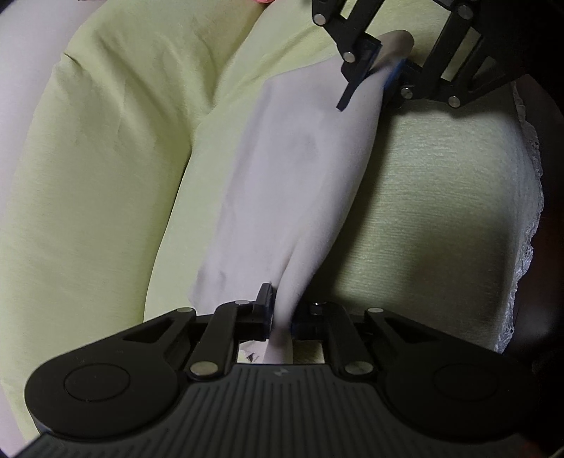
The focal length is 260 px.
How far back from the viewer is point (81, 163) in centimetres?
43.8

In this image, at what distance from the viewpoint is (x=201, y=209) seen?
0.369 metres

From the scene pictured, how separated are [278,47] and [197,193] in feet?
0.922

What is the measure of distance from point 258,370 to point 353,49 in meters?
0.146

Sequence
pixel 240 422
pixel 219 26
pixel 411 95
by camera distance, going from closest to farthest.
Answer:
pixel 240 422
pixel 411 95
pixel 219 26

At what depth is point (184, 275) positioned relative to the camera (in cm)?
34.0

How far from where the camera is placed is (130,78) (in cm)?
44.4

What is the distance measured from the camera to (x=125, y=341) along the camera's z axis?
2.60 inches

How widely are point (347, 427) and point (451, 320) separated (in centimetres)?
7.8

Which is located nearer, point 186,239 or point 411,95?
point 411,95

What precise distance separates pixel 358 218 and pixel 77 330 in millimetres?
709

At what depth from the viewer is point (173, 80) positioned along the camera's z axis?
505mm

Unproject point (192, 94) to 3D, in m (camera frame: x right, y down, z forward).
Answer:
(-0.221, -0.330, 0.534)

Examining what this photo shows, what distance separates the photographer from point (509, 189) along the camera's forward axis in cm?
8.3

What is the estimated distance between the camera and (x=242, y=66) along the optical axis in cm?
47.5

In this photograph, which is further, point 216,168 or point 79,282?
point 79,282

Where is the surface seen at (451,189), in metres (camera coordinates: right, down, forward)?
(0.079, -0.022, 0.107)

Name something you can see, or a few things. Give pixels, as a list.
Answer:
- pale garment (292,183)
- green cushion (433,197)
